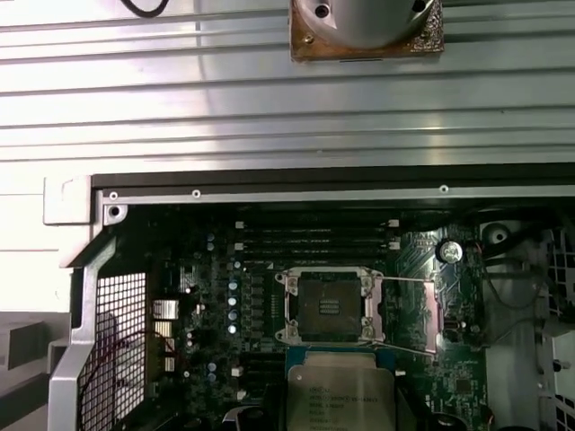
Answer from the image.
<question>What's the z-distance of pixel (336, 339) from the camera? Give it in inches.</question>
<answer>Estimated at 12.9 in.</answer>
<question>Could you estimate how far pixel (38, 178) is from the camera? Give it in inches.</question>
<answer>It's roughly 15.2 in from the lens.</answer>
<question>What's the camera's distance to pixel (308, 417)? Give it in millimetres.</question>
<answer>Its depth is about 141 mm.</answer>
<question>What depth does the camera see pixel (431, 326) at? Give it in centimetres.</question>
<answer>The camera is 32.3 cm from pixel (431, 326).</answer>
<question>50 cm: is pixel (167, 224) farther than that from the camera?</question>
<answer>No</answer>
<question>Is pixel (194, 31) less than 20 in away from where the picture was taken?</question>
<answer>Yes</answer>
